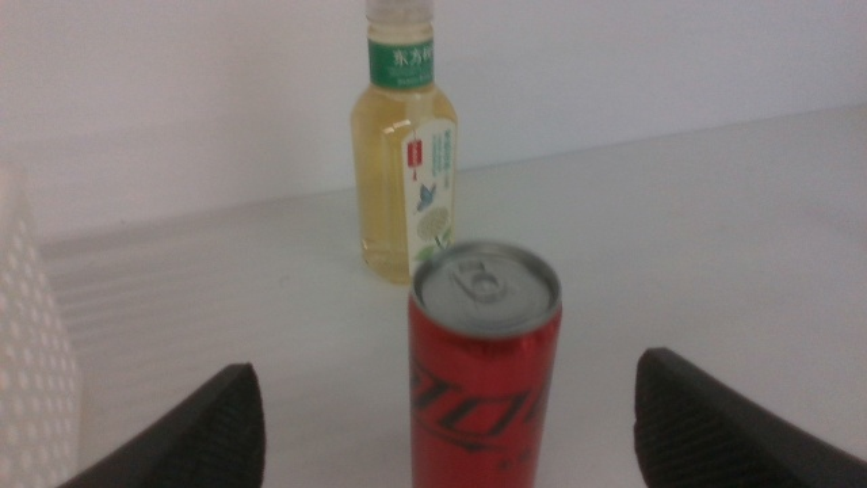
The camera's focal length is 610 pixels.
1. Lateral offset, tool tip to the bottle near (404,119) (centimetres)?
2.2 to the left
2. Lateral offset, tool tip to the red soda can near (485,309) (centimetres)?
1.5 to the right
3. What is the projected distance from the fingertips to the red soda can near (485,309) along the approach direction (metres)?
0.094
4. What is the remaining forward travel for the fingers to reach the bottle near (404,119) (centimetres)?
28.7
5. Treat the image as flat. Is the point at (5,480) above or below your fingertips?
below
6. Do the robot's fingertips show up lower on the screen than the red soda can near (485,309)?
yes
